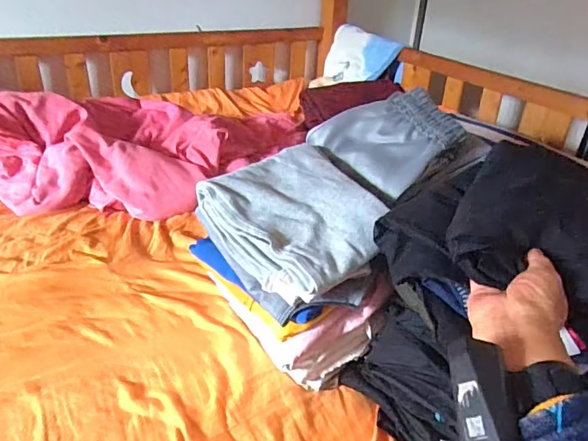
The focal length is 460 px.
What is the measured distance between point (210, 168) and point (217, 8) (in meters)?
1.157

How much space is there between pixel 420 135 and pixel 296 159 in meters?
0.176

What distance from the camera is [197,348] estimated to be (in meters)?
0.653

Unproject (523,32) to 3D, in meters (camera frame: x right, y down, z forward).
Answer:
(0.977, -0.804, 1.972)

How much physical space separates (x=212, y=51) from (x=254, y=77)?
196 millimetres

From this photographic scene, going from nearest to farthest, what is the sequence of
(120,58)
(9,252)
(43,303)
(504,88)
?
(43,303), (9,252), (504,88), (120,58)

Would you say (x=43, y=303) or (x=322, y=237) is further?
(x=43, y=303)

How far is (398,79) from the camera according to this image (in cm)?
158.0

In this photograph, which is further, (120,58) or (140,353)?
(120,58)

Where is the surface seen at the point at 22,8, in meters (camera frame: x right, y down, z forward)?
(-0.837, -0.654, 1.428)

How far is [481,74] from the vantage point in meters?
1.272

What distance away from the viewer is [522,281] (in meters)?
0.382

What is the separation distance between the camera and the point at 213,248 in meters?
0.612

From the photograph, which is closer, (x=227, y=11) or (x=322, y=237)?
(x=322, y=237)

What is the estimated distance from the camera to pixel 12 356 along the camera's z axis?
62.6 centimetres

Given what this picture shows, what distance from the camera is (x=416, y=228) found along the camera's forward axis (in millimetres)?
496

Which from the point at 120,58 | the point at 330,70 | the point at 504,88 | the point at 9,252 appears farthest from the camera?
the point at 330,70

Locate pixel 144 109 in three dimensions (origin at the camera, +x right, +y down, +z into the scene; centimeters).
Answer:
(-40.4, -30.1, 125.1)

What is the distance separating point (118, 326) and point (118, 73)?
1134 millimetres

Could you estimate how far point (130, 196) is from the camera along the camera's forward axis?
94.5 cm

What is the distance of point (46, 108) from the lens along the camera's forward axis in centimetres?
109.7

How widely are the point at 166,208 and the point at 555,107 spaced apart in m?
0.919

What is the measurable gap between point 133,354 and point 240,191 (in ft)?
0.901
